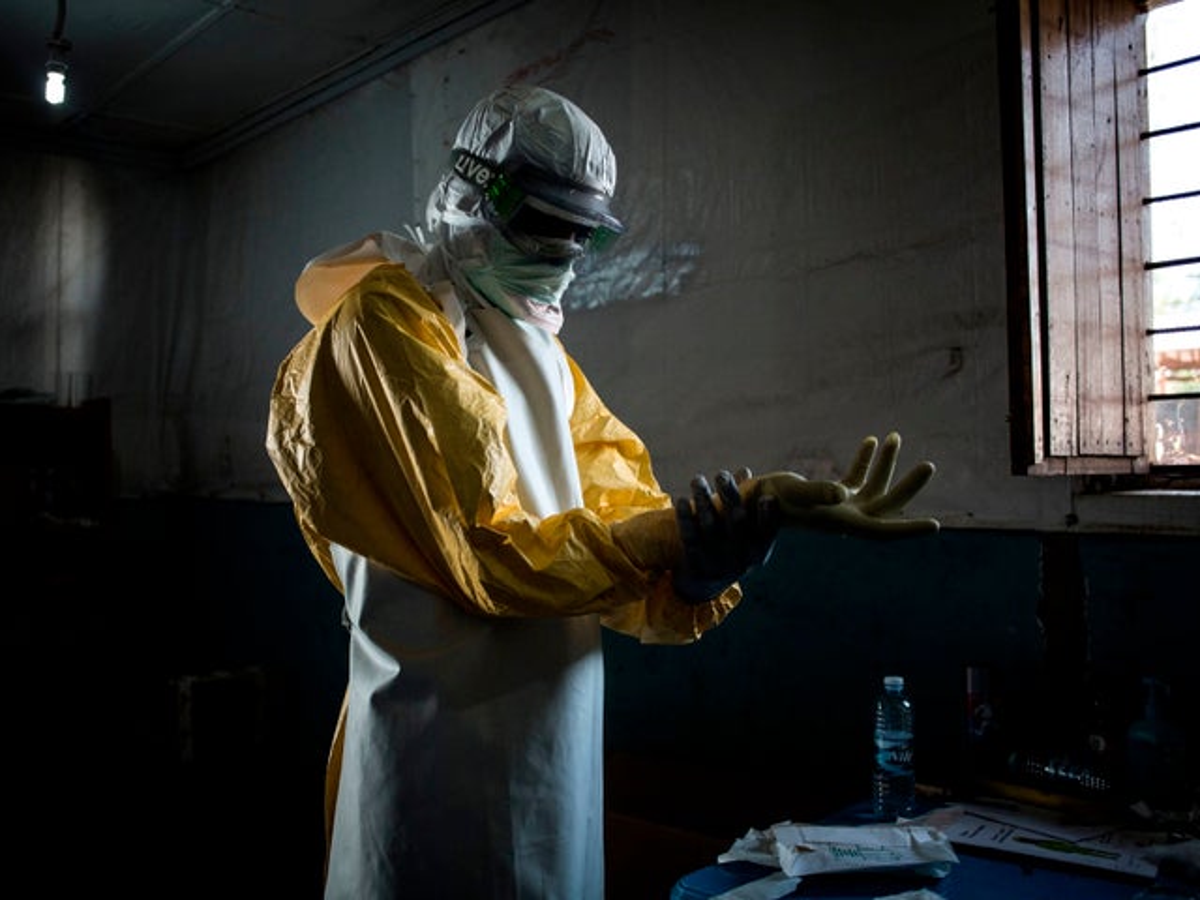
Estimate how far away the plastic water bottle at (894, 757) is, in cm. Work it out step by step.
Edge pixels: (894, 674), (894, 821)
True span ~ 25.6 cm
Span in pixels = 821 - 674 = 147 px
Focal length ~ 970 px
Distance = focal length * true span / span in pixels = 970 * 25.6 / 147 = 168.9 cm
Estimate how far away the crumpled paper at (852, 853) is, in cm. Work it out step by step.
Edge pixels: (717, 857), (957, 857)
True span ~ 31.9 cm
Span in pixels = 957 - 717 = 240 px
Distance = focal length * true span / span in pixels = 970 * 31.9 / 240 = 128.9 cm
